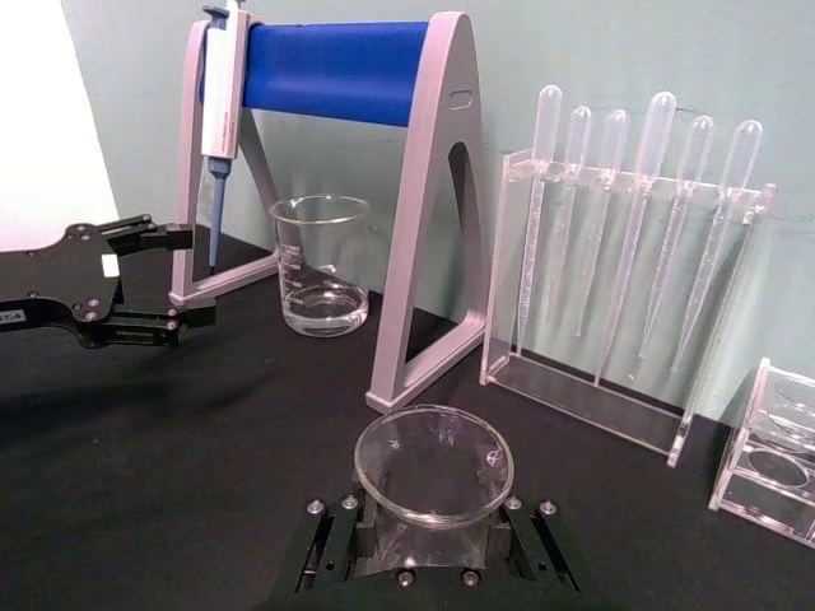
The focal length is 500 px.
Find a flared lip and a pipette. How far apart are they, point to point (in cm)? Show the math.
Flared lip: pixel (363, 206), depth ≈ 47.3 cm
Pipette: pixel (655, 136), depth ≈ 28.7 cm
Offset across the image ≈ 18.3 cm
Depth offset = 47.3 − 28.7 = 18.6 cm
Distance = √(offset across the image² + depth offset²) = √(18.3² + 18.6²) = 26.1 cm
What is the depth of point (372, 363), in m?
0.437
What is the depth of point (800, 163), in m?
0.295
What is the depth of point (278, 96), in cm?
40.8
